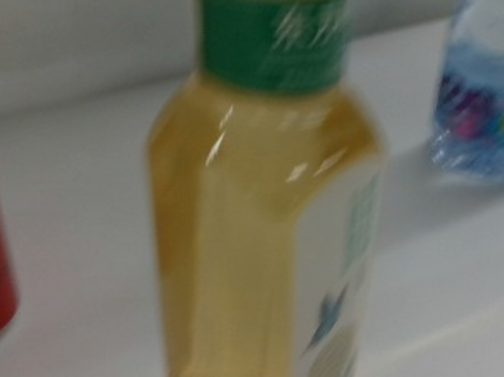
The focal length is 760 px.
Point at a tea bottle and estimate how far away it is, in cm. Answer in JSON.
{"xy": [267, 231], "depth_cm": 19.4}
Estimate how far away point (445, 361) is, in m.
0.309
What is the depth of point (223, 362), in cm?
23.6
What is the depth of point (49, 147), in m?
0.409
